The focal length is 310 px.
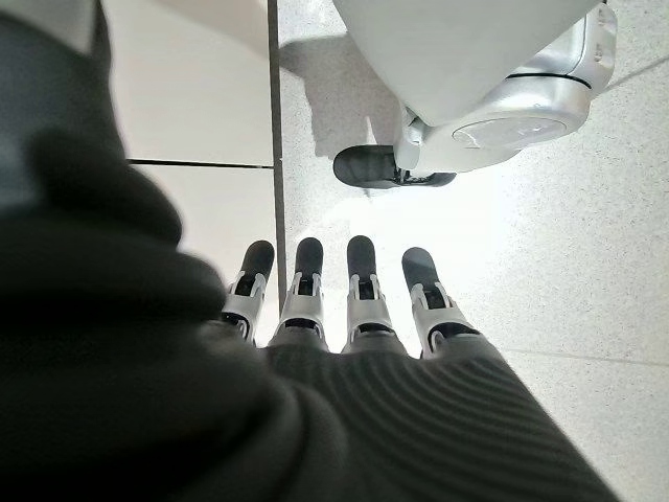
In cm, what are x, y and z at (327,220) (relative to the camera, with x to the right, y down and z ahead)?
(3.3, -5.7, 53.5)

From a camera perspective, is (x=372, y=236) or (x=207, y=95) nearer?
(x=207, y=95)

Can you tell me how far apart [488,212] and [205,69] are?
42.5 cm

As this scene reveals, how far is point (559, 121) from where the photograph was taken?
184 mm

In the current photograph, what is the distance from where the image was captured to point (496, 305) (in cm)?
48.8

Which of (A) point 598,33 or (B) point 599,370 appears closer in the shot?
(A) point 598,33

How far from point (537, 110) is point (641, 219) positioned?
406mm

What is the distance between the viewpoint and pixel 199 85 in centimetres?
33.4

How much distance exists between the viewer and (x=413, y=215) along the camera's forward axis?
1.628 ft

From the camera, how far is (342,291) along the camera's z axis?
55.8 centimetres

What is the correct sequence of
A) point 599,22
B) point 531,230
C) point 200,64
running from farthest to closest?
point 531,230, point 200,64, point 599,22

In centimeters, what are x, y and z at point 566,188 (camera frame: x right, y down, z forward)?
(36.0, -9.0, 43.4)

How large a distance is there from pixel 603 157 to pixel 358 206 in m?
0.336

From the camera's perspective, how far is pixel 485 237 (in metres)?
0.473

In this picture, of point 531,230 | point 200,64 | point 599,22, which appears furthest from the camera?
point 531,230

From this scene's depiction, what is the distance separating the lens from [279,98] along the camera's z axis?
0.507m

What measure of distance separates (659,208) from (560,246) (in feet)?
0.416

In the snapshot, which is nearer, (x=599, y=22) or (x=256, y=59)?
(x=599, y=22)

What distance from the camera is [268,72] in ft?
1.431

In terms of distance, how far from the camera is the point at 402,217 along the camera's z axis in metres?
0.501

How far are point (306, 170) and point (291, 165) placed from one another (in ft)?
0.094

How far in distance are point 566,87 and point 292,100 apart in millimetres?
404

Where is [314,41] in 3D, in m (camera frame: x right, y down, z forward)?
(0.008, -0.322, 0.475)
